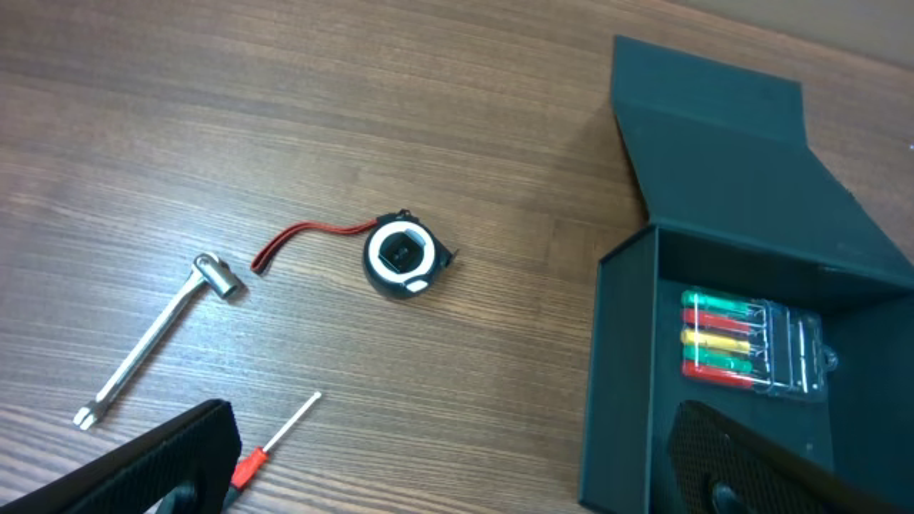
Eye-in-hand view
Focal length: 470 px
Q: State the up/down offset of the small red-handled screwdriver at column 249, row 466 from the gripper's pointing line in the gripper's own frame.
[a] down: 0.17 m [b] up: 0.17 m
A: [a] down: 0.17 m
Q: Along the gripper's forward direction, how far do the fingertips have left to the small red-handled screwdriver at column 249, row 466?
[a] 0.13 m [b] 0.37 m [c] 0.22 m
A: [a] 0.13 m
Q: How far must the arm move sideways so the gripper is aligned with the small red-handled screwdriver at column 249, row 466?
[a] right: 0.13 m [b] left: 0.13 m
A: [b] left: 0.13 m
